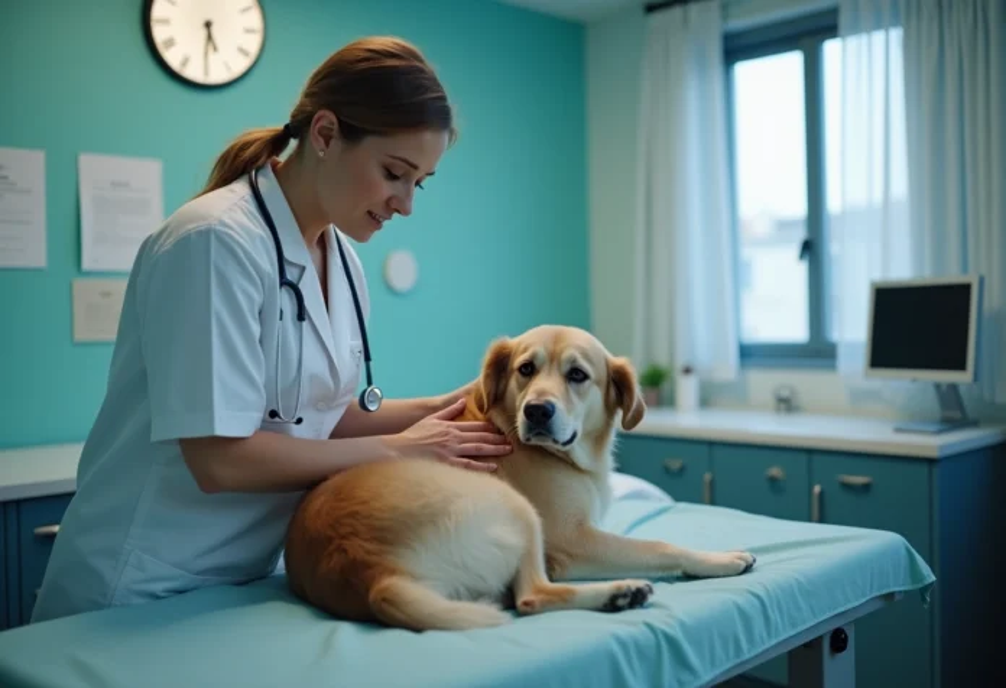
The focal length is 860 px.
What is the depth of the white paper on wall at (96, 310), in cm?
271.5
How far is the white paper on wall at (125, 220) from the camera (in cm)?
274.0
